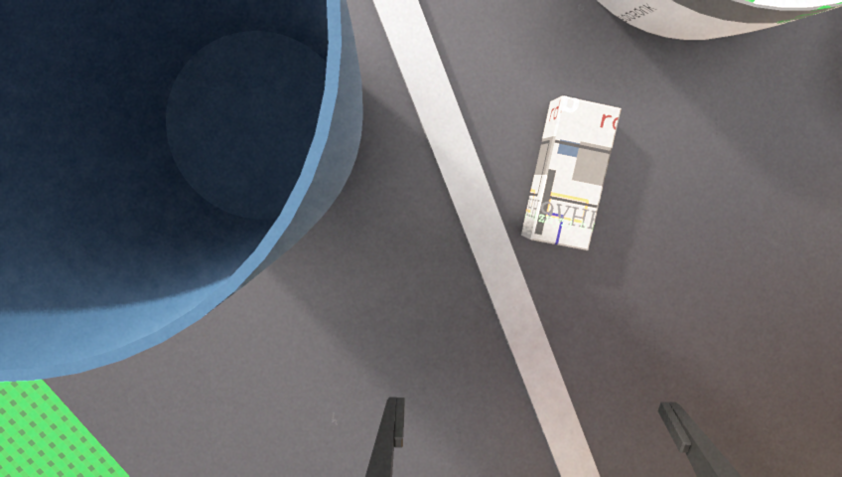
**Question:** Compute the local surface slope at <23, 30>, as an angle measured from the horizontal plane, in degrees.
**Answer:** About 87 deg.

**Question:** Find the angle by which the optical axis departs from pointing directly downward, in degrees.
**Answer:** About 8 deg.

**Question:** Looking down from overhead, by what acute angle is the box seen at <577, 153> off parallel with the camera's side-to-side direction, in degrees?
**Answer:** About 79 deg.

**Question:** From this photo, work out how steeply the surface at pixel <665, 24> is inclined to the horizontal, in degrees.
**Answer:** About 83 deg.

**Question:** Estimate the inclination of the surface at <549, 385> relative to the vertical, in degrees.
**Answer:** About 90 deg.

